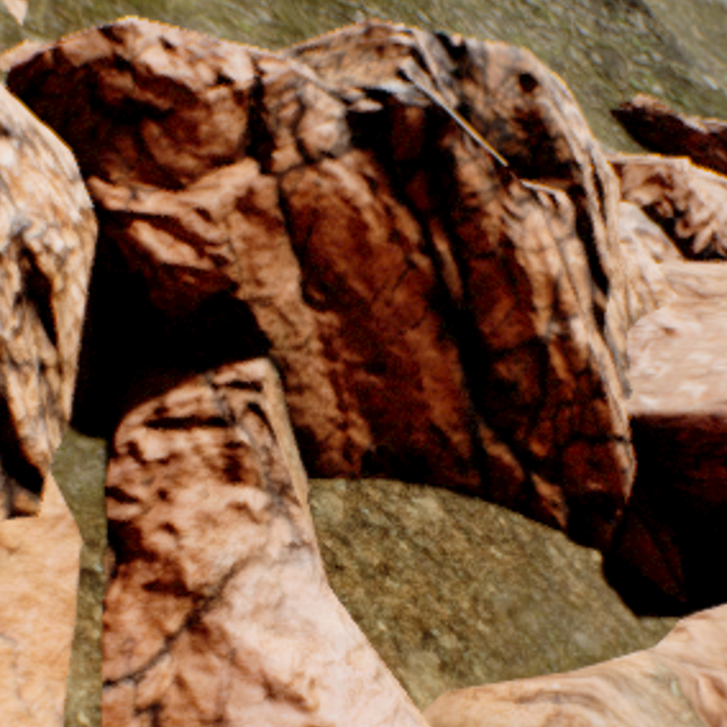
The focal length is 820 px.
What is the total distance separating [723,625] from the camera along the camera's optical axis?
19170 millimetres

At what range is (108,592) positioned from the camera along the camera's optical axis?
13.7m

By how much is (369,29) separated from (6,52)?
9.88 m

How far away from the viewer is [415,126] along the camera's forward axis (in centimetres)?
1972

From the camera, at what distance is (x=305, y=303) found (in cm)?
1806

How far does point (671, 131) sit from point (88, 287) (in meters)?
35.3

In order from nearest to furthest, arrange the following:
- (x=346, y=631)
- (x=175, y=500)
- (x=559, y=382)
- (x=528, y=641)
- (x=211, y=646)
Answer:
(x=211, y=646)
(x=346, y=631)
(x=175, y=500)
(x=528, y=641)
(x=559, y=382)

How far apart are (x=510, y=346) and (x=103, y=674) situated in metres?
11.9

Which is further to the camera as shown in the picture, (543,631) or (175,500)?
(543,631)

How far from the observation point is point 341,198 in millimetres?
18771

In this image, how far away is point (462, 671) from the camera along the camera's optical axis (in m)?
15.5

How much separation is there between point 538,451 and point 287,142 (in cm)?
914

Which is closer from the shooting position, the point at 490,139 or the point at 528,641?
the point at 528,641

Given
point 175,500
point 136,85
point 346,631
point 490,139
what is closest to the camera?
point 346,631

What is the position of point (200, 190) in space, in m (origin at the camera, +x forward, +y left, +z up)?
(18.12, 3.48, 3.48)

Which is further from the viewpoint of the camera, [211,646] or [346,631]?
[346,631]

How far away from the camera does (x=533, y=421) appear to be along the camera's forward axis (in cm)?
1996

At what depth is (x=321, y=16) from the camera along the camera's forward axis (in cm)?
3498

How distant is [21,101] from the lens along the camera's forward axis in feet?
60.0

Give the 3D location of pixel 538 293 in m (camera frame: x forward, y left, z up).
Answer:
(20.43, -4.16, 1.50)

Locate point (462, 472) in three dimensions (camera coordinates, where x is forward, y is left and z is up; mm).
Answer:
(19242, -2293, -2676)

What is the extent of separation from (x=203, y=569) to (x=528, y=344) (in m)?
9.92

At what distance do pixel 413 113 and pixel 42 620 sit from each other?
13.5m
